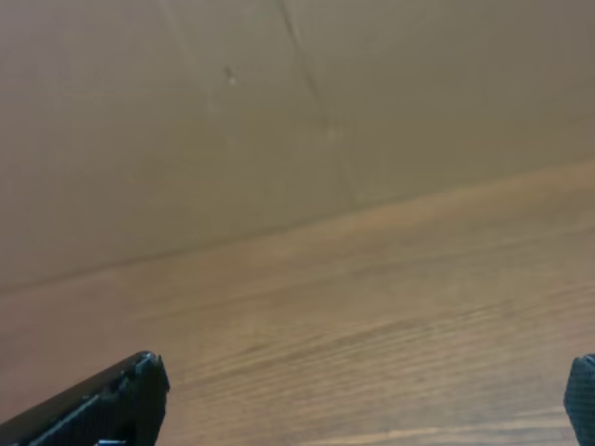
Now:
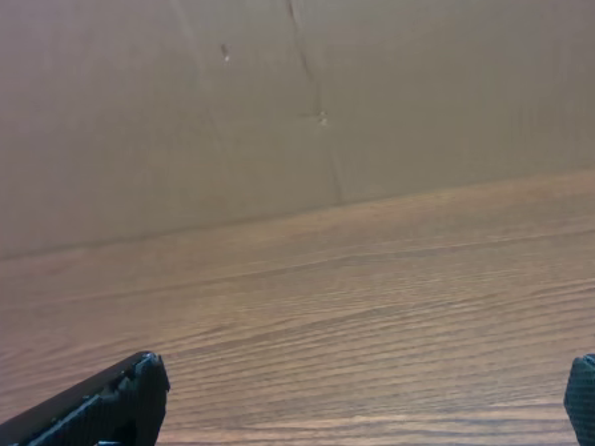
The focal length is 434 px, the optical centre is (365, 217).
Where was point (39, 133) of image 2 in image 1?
[59, 167]
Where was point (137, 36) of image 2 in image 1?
[144, 67]
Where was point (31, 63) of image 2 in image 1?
[45, 101]
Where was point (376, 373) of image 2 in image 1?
[405, 387]
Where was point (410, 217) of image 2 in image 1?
[424, 221]
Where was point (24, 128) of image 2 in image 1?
[45, 163]
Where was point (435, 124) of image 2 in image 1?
[441, 127]
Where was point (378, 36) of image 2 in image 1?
[378, 47]
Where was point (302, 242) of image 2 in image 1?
[322, 254]
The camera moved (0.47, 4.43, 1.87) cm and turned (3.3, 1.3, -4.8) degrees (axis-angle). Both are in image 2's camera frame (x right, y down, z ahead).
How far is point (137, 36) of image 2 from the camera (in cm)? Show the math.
Same point in image 1: (144, 67)
Lens distortion: small
With the camera's turn undone = (144, 67) rotated by (-3.3, -1.3, 4.8) degrees = (148, 75)
Parallax in y = 75 - 36 = 39 px
Pixels from centre = 75 - 217 = -142 px
Depth = (focal length * move down - pixels from centre * move ahead) / parallax = (434 * 4.43 - (-142) * 1.87) / 39 = (1922.62 - (-265.54)) / 39 = 2188.16 / 39 = 56.1 cm
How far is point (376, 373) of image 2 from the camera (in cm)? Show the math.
Same point in image 1: (405, 387)
Lens distortion: small
With the camera's turn undone = (405, 387) rotated by (-3.3, -1.3, 4.8) degrees = (380, 419)
Parallax in y = 419 - 373 = 46 px
Pixels from centre = 419 - 217 = 202 px
Depth = (focal length * move down - pixels from centre * move ahead) / parallax = (434 * 4.43 - 202 * 1.87) / 46 = (1922.62 - 377.74) / 46 = 1544.88 / 46 = 33.6 cm
